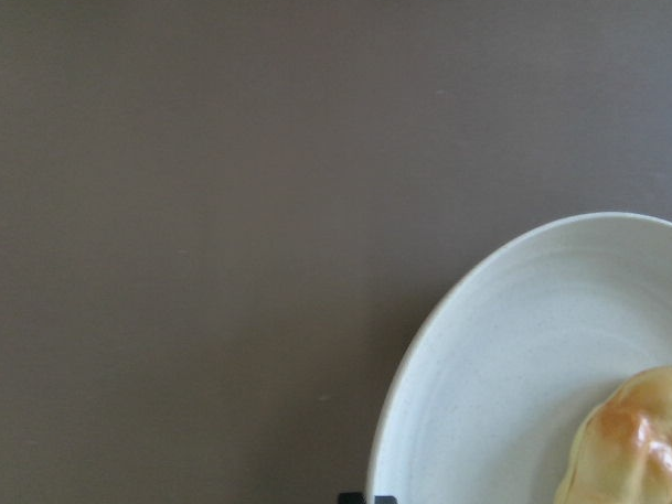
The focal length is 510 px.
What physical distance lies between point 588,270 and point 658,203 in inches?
2.01

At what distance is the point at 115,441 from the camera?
178 mm

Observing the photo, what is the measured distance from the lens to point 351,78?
0.201m

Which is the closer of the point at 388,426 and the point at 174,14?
the point at 388,426

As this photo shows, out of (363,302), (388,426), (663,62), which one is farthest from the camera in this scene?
(663,62)

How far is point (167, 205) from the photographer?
0.613 ft

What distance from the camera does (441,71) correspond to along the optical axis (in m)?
0.205

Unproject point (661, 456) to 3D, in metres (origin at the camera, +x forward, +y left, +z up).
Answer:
(0.178, -0.113, -0.071)

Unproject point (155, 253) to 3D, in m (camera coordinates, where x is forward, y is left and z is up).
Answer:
(0.186, 0.066, 0.000)

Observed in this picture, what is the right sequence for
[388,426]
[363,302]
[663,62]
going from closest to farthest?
[388,426]
[363,302]
[663,62]

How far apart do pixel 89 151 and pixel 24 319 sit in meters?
0.064

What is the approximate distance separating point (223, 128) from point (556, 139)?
0.434 ft

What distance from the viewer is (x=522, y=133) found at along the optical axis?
206 millimetres

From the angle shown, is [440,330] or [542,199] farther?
[542,199]

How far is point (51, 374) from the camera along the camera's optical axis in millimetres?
178

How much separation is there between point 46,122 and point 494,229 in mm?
176

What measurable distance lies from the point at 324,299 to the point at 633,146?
0.467 feet

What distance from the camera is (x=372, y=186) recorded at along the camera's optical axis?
197 millimetres

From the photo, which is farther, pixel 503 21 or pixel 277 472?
pixel 503 21

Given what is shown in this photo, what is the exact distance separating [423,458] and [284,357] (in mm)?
59

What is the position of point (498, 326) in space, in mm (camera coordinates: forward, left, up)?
(188, -59, -27)

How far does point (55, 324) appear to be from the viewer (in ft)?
0.592

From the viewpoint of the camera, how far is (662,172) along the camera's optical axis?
0.703 feet
